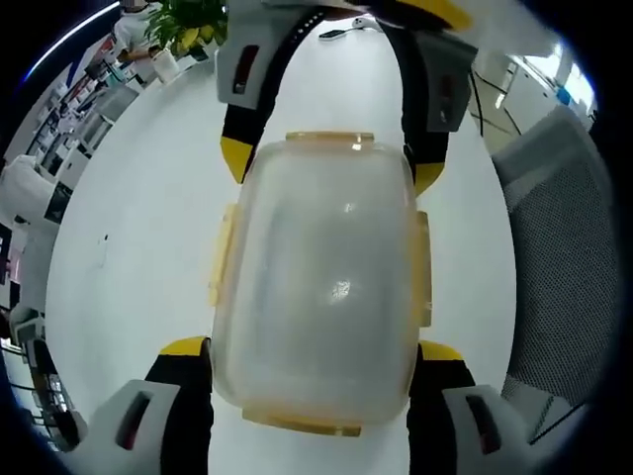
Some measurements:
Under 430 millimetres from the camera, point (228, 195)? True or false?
True
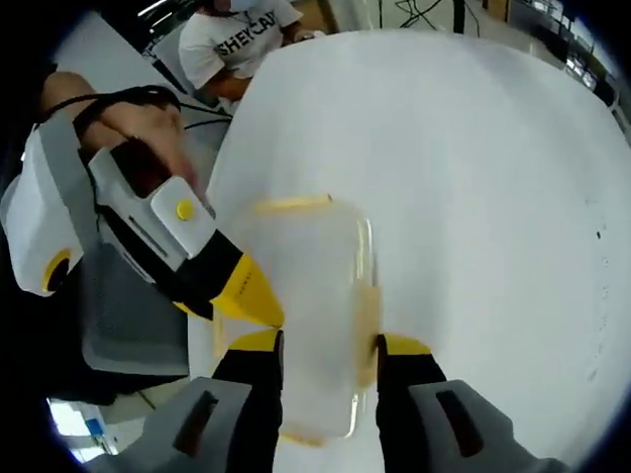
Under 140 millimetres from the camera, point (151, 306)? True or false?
False
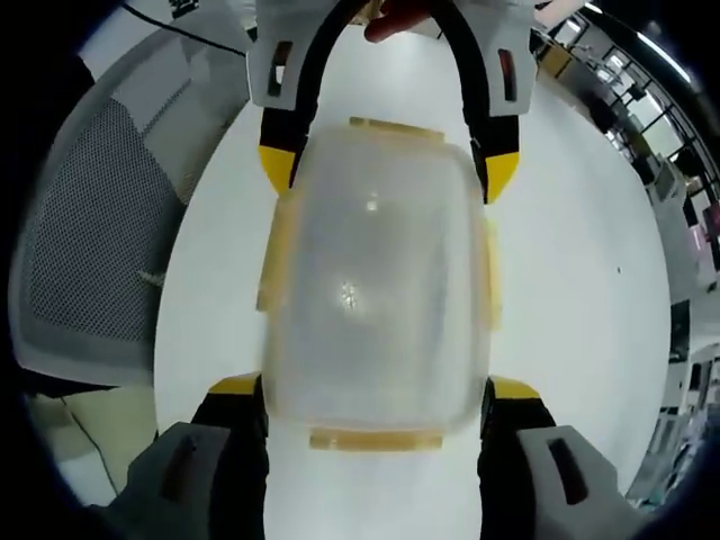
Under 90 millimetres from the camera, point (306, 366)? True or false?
False
